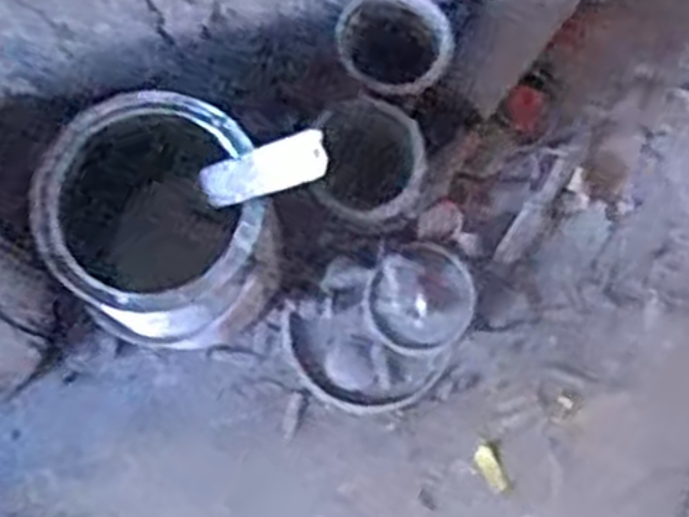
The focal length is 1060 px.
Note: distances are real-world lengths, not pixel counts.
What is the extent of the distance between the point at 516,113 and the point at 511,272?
6.04 inches

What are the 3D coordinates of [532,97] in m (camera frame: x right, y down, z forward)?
(0.178, -0.153, 0.995)

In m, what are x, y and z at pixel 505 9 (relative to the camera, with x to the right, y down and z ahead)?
(0.152, -0.235, 0.991)

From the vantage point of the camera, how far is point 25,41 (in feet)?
2.847

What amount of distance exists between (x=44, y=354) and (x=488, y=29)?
501mm

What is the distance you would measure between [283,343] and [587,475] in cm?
29.4

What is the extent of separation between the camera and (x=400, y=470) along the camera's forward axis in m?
0.948

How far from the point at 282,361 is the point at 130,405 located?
139mm

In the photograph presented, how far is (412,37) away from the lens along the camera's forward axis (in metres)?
0.898

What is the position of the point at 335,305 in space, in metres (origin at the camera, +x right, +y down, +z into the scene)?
(-0.008, 0.043, 0.963)

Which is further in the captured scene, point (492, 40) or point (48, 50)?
point (492, 40)

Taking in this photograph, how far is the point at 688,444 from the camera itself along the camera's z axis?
36.60 inches

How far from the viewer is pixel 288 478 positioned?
3.104 ft

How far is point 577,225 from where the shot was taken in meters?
0.976

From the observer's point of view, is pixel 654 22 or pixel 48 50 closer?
pixel 48 50

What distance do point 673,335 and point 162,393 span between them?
0.463 metres

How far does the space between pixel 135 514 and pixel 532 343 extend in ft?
1.253

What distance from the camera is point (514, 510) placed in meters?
0.940

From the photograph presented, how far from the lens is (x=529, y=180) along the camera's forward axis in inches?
38.57

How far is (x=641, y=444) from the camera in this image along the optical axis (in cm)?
93.4
